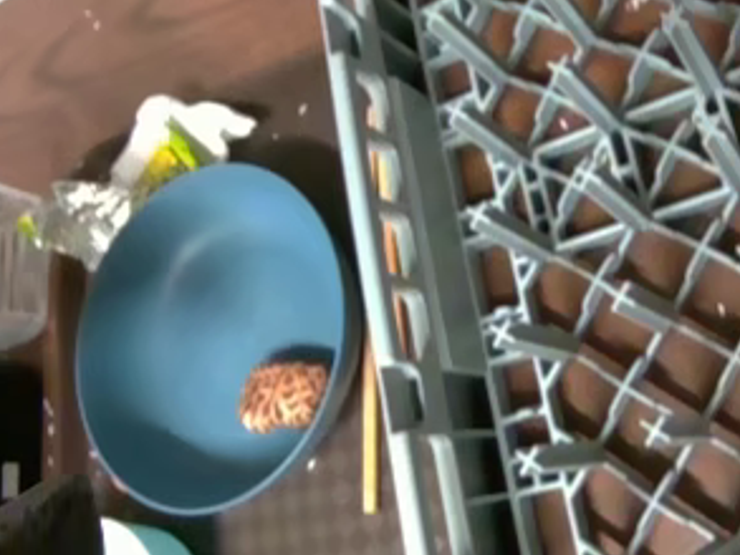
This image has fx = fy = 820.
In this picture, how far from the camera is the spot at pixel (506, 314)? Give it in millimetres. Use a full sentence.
Along the camera's viewing axis, the spot at pixel (506, 314) is 421 mm out.

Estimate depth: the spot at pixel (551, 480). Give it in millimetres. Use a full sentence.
The z-distance from the camera to the spot at pixel (551, 480) is 399 mm.

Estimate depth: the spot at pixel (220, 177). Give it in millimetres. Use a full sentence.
The range from the camera to the spot at pixel (220, 177) is 516 mm.

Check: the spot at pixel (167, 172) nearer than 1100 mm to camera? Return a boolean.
true

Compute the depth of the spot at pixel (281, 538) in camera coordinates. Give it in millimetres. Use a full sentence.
The spot at pixel (281, 538) has a depth from the camera of 497 mm.

